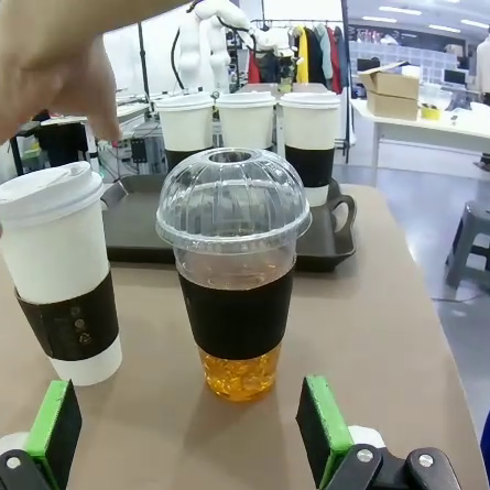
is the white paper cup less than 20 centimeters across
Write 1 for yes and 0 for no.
1
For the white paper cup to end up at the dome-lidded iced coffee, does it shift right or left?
right
